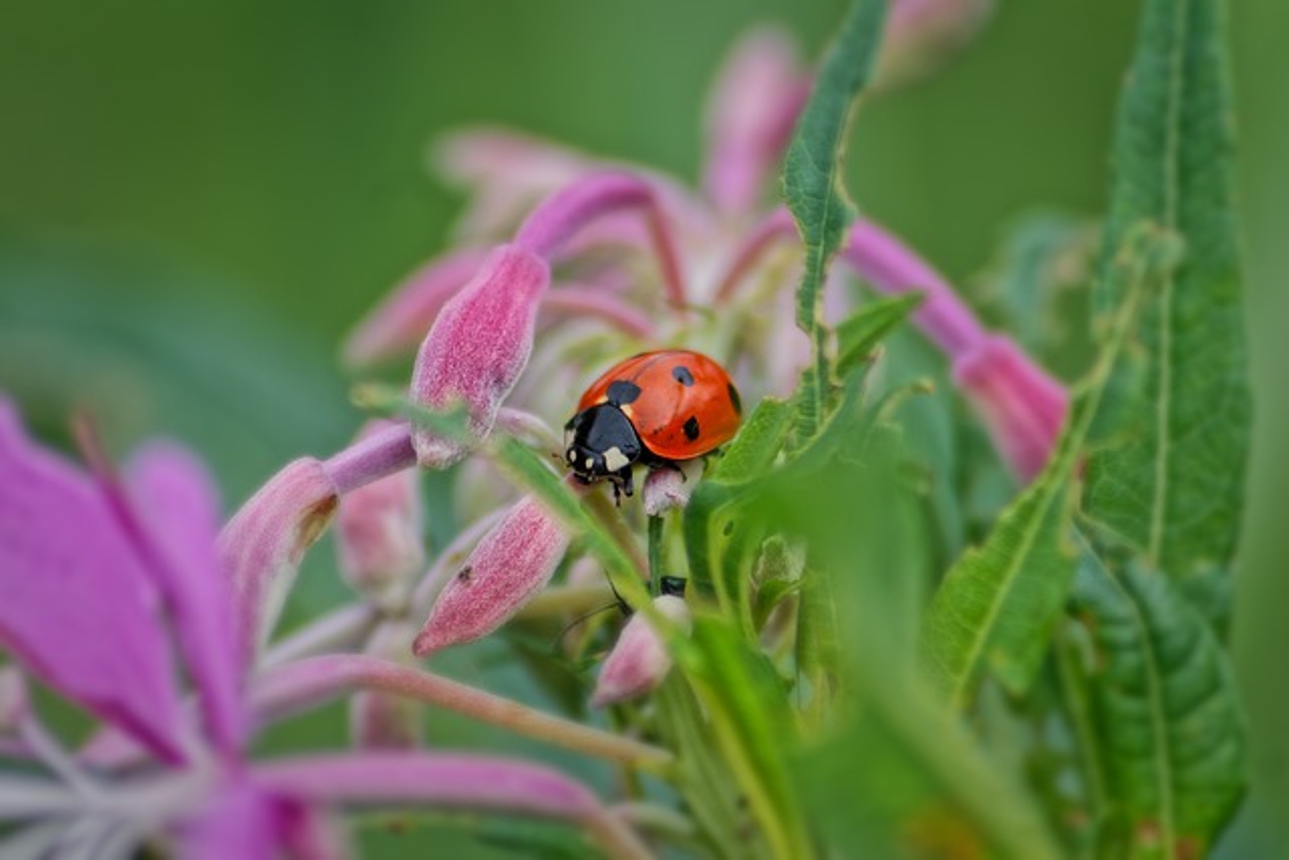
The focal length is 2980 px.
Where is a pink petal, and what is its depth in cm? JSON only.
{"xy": [194, 577], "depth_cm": 9.6}
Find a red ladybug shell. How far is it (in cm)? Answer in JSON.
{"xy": [671, 401], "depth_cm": 11.4}
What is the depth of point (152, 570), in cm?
9.7
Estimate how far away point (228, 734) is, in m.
0.097
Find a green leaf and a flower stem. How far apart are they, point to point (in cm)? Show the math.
Green leaf: pixel (1032, 536), depth ≈ 10.7 cm
Flower stem: pixel (434, 691), depth ≈ 10.6 cm
Difference across the image ≈ 2.2 cm
Depth difference = 10.7 - 10.6 = 0.1 cm
Distance = sqrt(difference across the image^2 + depth difference^2) = sqrt(2.2^2 + 0.1^2) = 2.2 cm
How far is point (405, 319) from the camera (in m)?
0.138
